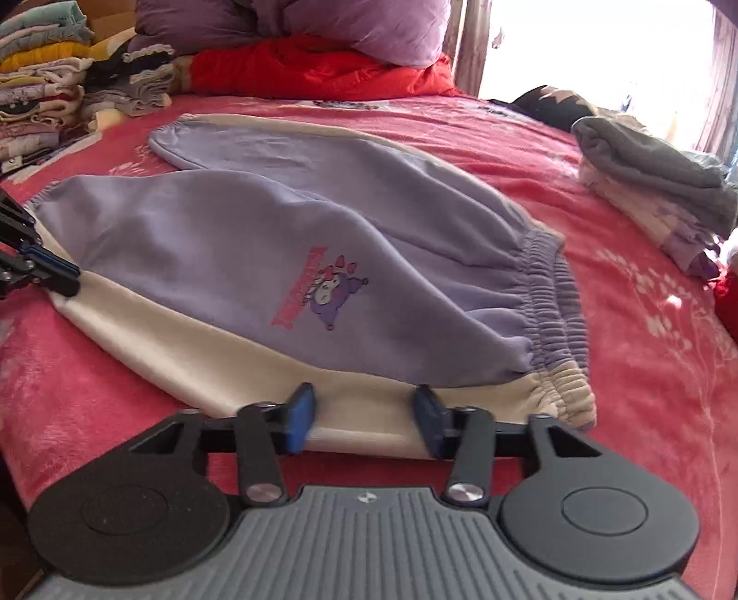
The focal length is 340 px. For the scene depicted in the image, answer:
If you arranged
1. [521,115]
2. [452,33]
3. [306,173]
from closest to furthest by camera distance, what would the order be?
[306,173], [521,115], [452,33]

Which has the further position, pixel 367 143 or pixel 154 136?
pixel 154 136

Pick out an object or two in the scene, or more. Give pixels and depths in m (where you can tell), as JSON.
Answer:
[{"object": "bright window", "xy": [599, 46]}, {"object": "purple pillow", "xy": [350, 23], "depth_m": 0.481}]

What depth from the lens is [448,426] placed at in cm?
9.2

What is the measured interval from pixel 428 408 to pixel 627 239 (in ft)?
1.11

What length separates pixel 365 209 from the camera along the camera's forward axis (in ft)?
0.80

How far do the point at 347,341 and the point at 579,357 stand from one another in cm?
12.4

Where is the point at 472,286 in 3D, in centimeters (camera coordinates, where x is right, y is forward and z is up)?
(6.1, 18.9, 1.4)

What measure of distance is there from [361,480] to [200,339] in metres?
0.10

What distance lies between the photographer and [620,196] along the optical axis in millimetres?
338

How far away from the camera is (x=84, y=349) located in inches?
5.81

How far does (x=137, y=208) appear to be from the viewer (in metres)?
0.22

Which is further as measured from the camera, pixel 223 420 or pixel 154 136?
pixel 154 136

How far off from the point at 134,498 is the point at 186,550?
0.02 metres

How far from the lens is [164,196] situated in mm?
234

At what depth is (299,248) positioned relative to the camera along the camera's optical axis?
198 millimetres

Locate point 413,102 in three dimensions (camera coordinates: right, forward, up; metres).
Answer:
(0.104, 0.634, 0.446)

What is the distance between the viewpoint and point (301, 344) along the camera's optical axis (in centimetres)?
16.0
